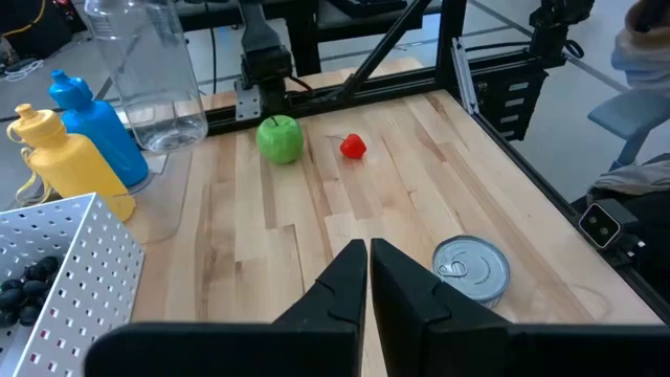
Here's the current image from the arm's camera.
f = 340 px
How far off is the point at (653, 264) from whoever took this picture?
37.9 cm

The point at (525, 57) or the point at (571, 206), which one's closer?
the point at (571, 206)

Tell me how far into the scene the point at (501, 41) sits, measured from the camera.
281.1 cm

How far is the point at (147, 283) from where the picture was taken?
44.7 cm

How far is the point at (564, 204) from me, looking through this camera?
46.9 cm

Can you tell how far the point at (609, 110) is from the camera?
73.8 cm

How distant is the point at (147, 283) from the point at (564, 204)?
58.0 cm

